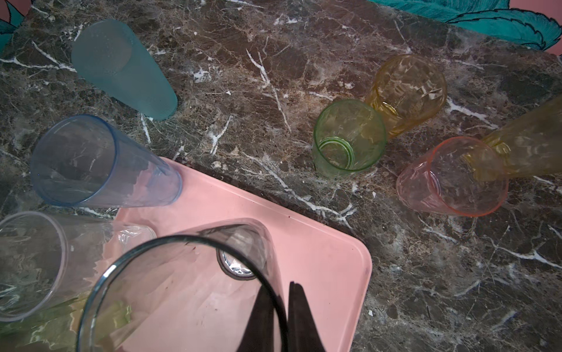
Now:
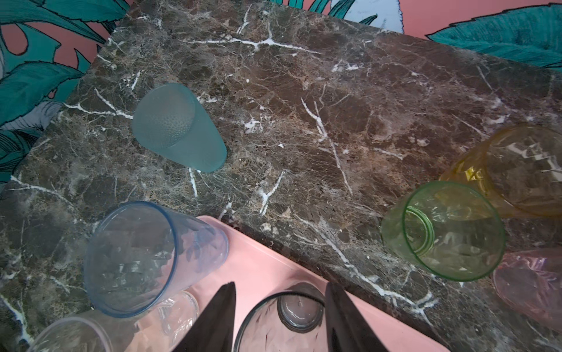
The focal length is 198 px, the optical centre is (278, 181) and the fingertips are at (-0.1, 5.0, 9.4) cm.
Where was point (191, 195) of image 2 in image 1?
[144, 142]
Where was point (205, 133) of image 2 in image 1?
[148, 71]
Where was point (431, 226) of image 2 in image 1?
[352, 152]
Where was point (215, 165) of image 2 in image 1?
[166, 112]
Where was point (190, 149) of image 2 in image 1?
[136, 87]
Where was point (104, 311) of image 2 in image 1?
[54, 203]
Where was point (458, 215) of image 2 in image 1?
[361, 131]
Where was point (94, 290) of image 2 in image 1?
[42, 190]
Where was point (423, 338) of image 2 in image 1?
[343, 236]
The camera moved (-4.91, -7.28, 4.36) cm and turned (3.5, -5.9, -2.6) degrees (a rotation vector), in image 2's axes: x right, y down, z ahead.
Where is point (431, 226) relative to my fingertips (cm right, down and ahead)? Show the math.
In image 1: (352, 152)
Lens distortion: small, but non-square pixels can throw off triangulation
Estimated depth ≈ 25.4 cm
Right of the camera ≈ 19.7 cm
Down from the camera ≈ 5.3 cm
Offset = (right, down, depth) - fingertips = (19.7, 5.3, 25.4) - (-0.1, 5.0, 9.4) = (19.8, 0.3, 16.0) cm
Is that point where the fingertips would close? no
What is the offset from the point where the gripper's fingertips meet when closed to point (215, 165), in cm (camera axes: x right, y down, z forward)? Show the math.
In image 1: (166, 112)
Lens distortion: small, but non-square pixels can throw off triangulation
Estimated depth ≈ 30.9 cm
Right of the camera = (x - centre x) * depth / focal length = (215 - 278) * 30.9 / 198 = -9.8 cm
Down from the camera = (y - centre y) * depth / focal length = (165 - 181) * 30.9 / 198 = -2.5 cm
Offset = (right, down, depth) - fingertips = (-9.8, -2.5, 30.9) - (-0.1, 5.0, 9.4) = (-9.7, -7.5, 21.5) cm
Is that point where the fingertips would close? no
